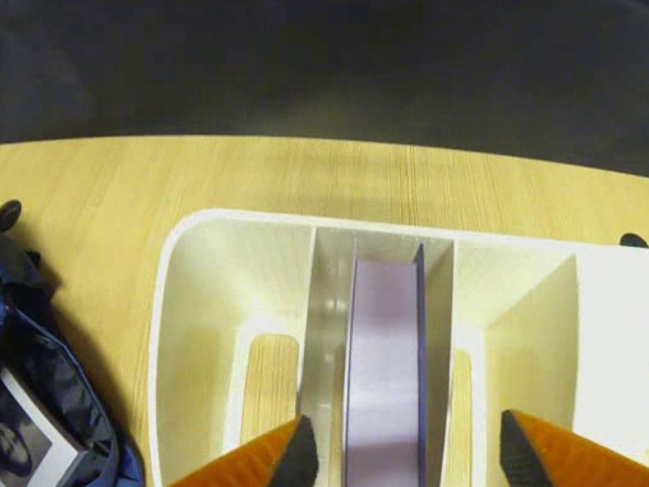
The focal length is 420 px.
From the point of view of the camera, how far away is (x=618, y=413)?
0.195 meters

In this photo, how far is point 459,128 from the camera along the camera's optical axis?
44.3 centimetres

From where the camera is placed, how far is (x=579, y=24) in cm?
24.5

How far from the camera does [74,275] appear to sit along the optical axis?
0.427m

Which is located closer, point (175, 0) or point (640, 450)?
point (640, 450)

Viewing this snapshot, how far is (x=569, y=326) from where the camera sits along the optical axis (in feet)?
0.745

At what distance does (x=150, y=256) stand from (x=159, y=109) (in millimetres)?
196

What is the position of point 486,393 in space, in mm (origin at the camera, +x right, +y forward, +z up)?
(148, 344, -161)

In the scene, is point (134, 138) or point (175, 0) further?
point (134, 138)

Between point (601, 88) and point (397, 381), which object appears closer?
point (397, 381)

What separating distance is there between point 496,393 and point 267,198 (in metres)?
0.337

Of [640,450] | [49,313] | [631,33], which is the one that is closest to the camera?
[640,450]

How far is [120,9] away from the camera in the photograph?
27.7 cm

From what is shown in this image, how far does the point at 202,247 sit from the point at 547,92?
0.357 metres

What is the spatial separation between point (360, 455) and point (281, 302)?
8.65 inches

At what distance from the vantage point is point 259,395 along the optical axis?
35.7 centimetres

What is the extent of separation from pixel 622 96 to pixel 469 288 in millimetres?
290

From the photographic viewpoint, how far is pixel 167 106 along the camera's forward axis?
44.3 centimetres

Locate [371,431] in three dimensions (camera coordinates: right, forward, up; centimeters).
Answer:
(1.5, 13.9, -7.9)

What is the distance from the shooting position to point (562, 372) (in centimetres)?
22.5

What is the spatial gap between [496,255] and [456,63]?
0.706ft

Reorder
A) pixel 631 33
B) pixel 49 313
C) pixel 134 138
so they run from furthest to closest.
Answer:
pixel 134 138
pixel 49 313
pixel 631 33

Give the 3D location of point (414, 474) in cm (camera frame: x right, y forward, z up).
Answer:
(3.0, 13.0, -9.8)
